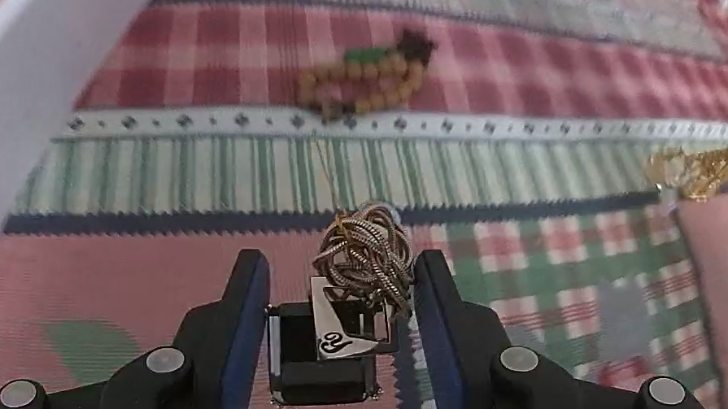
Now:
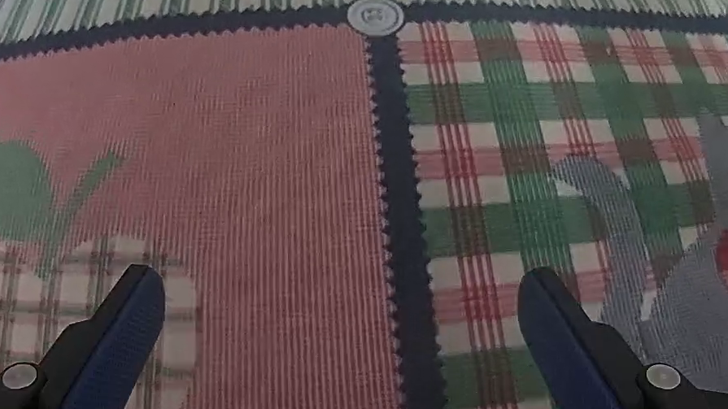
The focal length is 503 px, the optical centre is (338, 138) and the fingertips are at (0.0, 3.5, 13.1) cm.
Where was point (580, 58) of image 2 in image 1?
[519, 250]
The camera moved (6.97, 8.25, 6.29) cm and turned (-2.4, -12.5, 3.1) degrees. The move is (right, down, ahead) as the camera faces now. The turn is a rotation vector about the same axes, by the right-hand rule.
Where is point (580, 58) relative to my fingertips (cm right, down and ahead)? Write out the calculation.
Match in image 1: (519, 250)
Lens distortion: too large to triangulate
Depth by eye ≈ 19.4 cm
Right of the camera ≈ 10.3 cm
Down from the camera ≈ -3.4 cm
From the fingertips = (right, down, depth) - fingertips = (10.3, -3.4, 19.4) - (0.0, 3.5, 13.1) = (10.3, -6.9, 6.3) cm
Between the fingers? no
